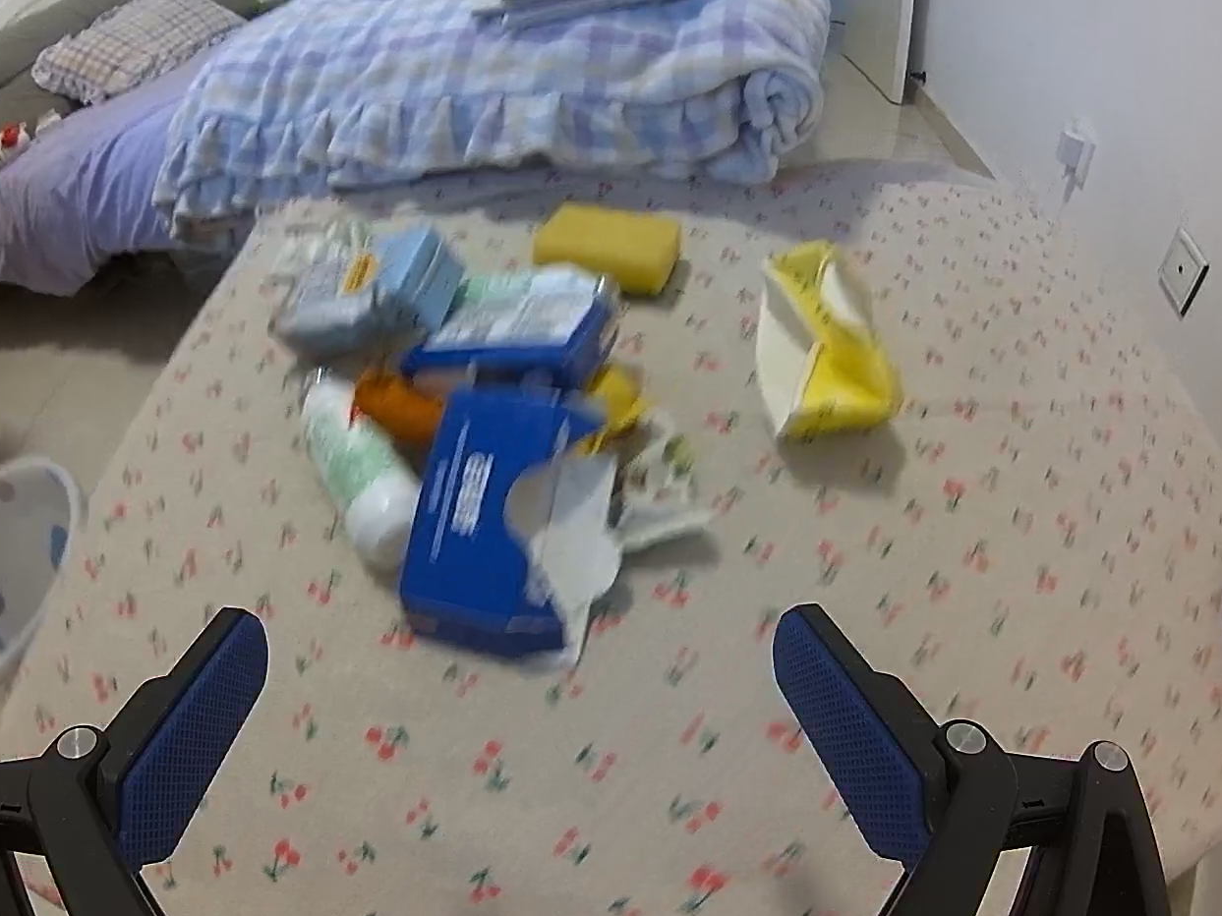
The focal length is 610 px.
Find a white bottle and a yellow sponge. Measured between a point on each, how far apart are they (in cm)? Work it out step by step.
White bottle: pixel (375, 490), depth ≈ 24.9 cm
Yellow sponge: pixel (610, 242), depth ≈ 36.6 cm
Gap in the image plane ≈ 18.6 cm
Depth gap = 36.6 − 24.9 = 11.7 cm
Distance = √(gap in the image plane² + depth gap²) = √(18.6² + 11.7²) = 22.0 cm
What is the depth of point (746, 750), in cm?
19.0
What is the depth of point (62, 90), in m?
1.131
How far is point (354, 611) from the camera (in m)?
0.248
